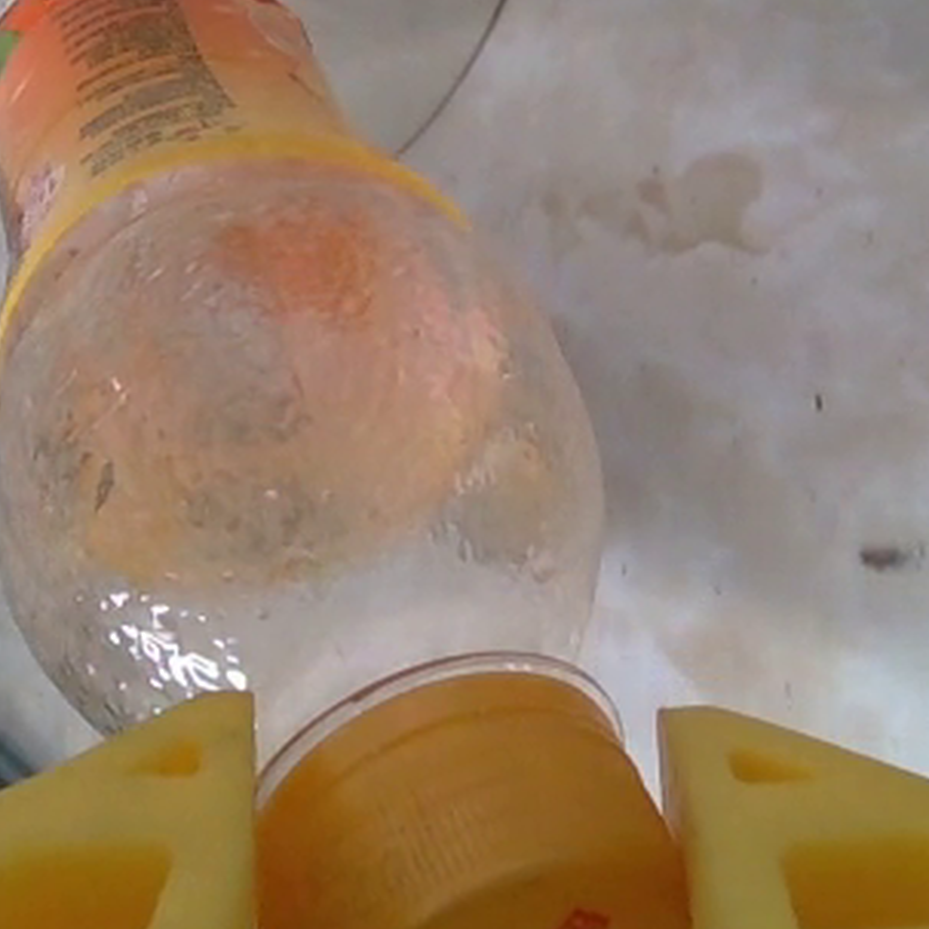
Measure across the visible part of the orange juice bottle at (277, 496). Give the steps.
True size ≈ 5.6 cm
Edge pixels: (0, 552), (590, 434)
Apparent size = √((590 - 0)² + (552 - 434)²) = 602 px
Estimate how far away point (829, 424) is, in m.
0.28
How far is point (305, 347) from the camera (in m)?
0.10
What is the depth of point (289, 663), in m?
0.09
